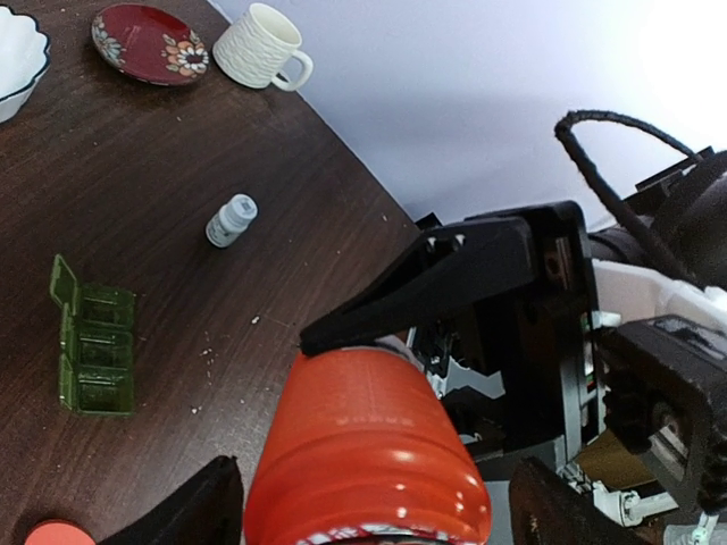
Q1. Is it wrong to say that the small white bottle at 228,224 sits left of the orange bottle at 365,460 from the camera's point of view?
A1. no

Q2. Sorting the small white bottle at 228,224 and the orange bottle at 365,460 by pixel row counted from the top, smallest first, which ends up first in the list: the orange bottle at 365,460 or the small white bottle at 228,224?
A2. the small white bottle

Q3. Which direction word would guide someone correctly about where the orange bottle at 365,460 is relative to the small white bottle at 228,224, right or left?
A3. right

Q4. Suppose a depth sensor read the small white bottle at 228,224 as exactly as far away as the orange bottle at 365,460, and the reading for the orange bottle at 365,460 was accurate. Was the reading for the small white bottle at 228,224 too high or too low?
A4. too low

